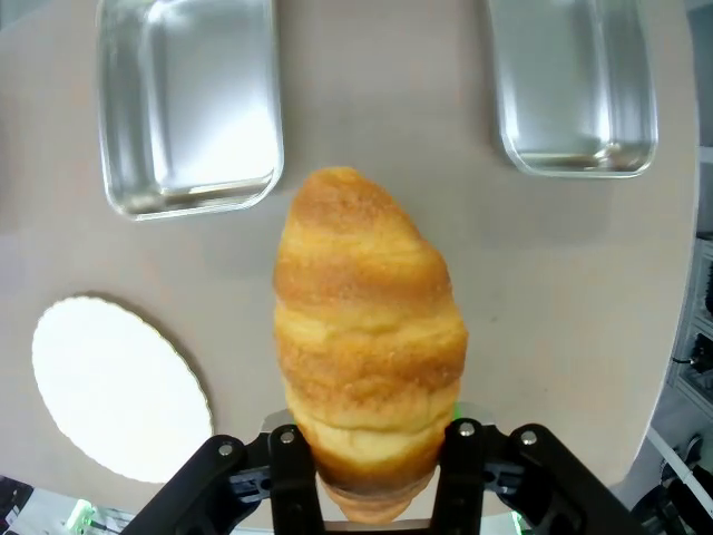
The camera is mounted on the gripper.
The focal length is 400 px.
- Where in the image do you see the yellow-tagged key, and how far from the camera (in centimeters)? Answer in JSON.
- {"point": null, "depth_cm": null}
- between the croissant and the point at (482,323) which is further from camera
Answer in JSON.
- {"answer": "point at (482,323)"}
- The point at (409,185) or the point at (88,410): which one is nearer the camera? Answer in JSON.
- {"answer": "point at (409,185)"}
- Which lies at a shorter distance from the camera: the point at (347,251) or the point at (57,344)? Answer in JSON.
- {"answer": "point at (347,251)"}
